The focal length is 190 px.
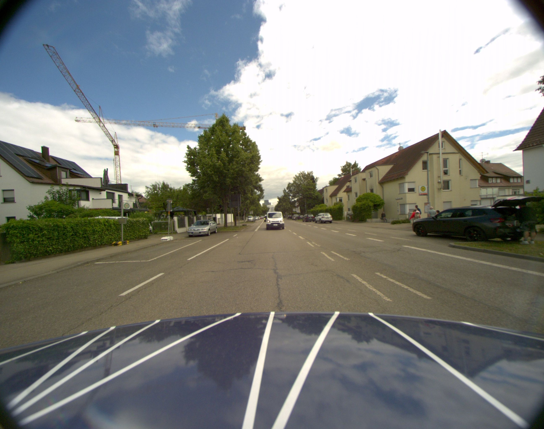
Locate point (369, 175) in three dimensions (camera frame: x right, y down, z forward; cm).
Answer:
(1568, -677, 3106)

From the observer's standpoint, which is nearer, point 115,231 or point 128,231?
point 115,231

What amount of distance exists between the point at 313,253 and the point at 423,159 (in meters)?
25.6

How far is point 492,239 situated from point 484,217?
3.29 ft

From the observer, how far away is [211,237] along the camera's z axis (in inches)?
641

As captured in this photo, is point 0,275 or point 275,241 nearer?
point 0,275

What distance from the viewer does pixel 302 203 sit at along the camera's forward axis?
206 ft

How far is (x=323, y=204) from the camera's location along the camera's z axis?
156 feet

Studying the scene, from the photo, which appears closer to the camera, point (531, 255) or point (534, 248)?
point (531, 255)

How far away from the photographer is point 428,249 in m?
8.36

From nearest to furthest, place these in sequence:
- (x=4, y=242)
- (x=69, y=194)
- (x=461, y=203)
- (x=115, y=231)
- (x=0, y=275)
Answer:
(x=0, y=275) → (x=4, y=242) → (x=115, y=231) → (x=69, y=194) → (x=461, y=203)

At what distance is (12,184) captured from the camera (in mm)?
19776

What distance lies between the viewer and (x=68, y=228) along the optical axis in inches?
325

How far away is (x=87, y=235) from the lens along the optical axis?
915 centimetres

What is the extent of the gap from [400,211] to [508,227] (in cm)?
1939

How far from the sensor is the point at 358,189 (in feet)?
114

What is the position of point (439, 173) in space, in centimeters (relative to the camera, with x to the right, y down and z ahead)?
(2107, -543, 2420)

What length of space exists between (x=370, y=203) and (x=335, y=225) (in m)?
5.38

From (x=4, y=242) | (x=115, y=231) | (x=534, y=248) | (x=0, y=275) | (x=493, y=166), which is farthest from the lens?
(x=493, y=166)

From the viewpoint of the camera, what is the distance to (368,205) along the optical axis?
82.9 feet

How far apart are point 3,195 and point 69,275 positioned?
25677 mm

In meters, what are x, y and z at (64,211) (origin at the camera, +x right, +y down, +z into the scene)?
(-17.68, -0.39, 16.20)

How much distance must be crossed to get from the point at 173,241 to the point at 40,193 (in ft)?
62.4
